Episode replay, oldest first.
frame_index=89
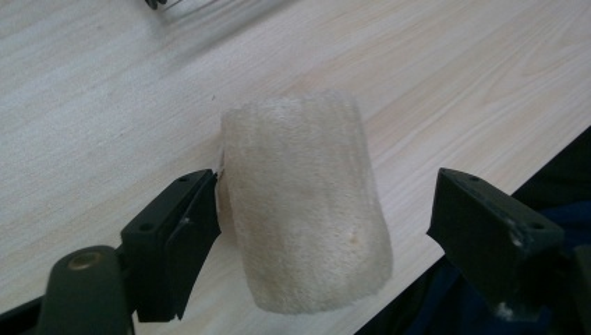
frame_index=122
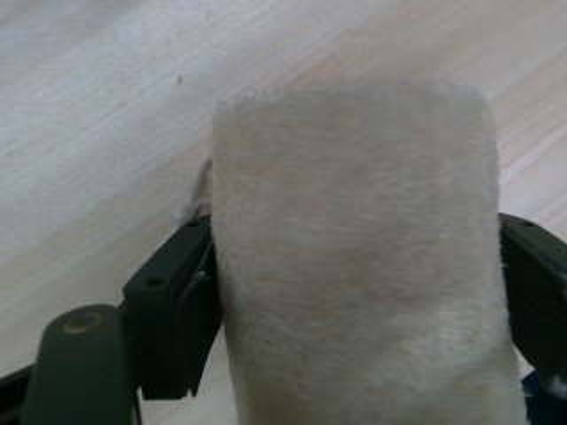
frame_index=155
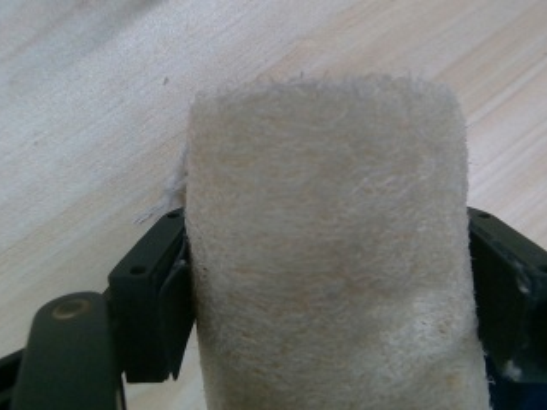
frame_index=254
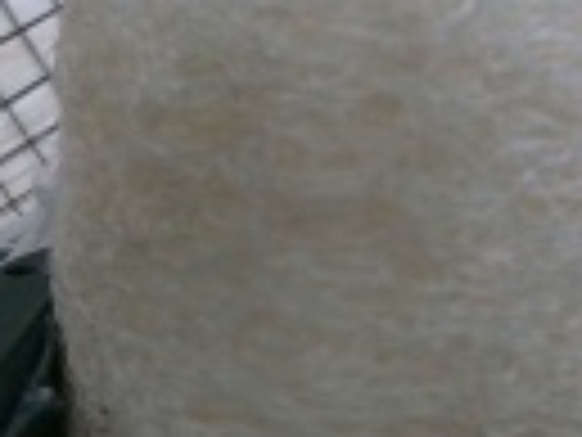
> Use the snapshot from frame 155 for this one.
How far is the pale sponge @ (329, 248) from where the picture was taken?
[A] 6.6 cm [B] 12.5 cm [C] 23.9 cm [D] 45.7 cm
[A] 6.6 cm
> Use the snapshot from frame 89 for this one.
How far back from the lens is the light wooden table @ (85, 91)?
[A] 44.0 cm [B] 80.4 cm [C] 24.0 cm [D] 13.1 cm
[D] 13.1 cm
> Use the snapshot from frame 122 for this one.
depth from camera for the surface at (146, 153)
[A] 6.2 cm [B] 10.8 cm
[B] 10.8 cm
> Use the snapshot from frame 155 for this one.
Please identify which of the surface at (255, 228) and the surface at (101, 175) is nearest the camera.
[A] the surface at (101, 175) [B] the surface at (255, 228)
[B] the surface at (255, 228)
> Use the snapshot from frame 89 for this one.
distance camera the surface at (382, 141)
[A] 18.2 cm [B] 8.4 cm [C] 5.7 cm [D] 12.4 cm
[A] 18.2 cm
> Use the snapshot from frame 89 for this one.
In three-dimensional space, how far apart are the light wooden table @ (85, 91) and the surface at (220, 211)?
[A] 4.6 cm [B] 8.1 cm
[B] 8.1 cm
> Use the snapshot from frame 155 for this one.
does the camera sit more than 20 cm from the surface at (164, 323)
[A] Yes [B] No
[B] No
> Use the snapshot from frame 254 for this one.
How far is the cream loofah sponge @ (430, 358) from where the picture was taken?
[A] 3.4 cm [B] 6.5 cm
[B] 6.5 cm
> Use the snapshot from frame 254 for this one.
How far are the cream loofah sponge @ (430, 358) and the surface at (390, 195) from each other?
1.1 cm
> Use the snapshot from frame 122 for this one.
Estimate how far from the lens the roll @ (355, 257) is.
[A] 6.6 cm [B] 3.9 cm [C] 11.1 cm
[A] 6.6 cm
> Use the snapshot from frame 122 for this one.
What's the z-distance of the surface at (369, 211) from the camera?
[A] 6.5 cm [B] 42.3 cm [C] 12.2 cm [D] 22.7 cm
[A] 6.5 cm
